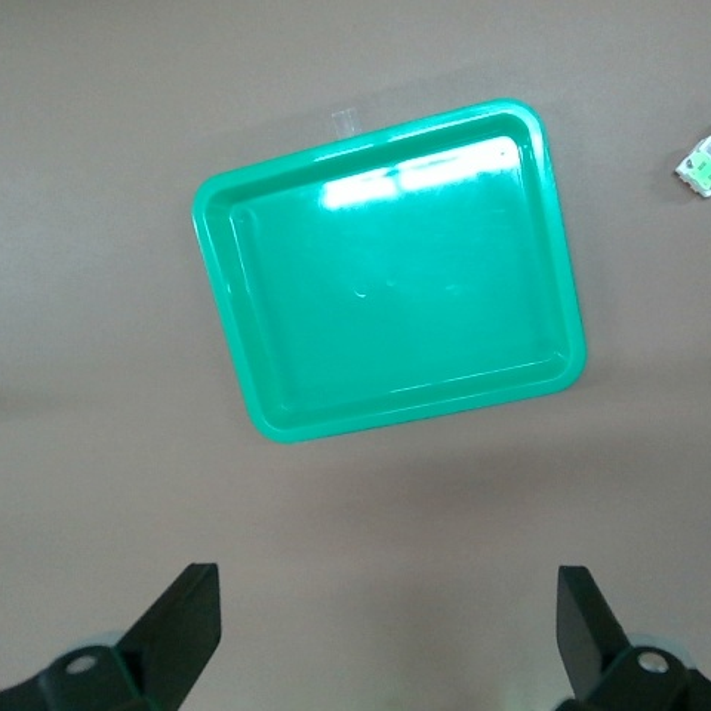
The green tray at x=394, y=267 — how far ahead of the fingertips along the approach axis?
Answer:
Looks like 408 millimetres.
